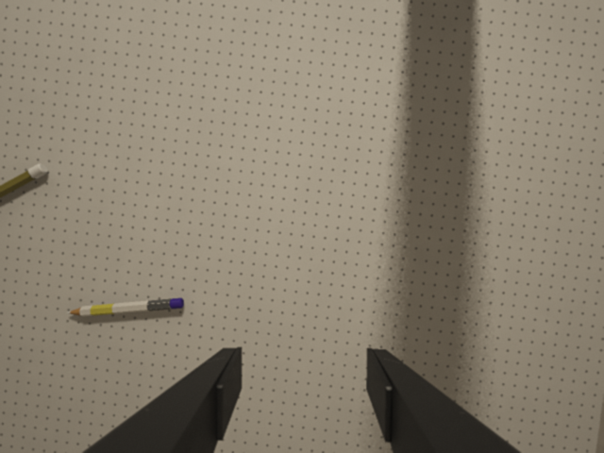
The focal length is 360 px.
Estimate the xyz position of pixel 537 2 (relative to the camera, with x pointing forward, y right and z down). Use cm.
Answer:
(30.6, 20.1, -19.1)

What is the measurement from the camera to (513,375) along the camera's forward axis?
315 mm

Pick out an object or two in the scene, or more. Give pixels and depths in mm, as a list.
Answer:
- pencil (128, 307): 311 mm

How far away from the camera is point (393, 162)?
0.31 meters

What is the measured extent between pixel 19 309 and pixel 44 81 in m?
0.20

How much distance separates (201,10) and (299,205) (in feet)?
0.62

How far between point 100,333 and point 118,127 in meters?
0.18

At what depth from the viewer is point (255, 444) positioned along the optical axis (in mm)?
320

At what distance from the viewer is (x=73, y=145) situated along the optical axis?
1.038ft

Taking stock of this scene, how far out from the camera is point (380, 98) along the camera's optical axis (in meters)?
0.31

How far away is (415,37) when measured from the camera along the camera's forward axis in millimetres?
309

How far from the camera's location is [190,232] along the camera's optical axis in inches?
12.46

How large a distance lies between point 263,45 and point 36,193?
0.786 feet

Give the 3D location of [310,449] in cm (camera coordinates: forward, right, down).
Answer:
(32.0, 0.7, 19.9)

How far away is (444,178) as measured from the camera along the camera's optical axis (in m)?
0.31
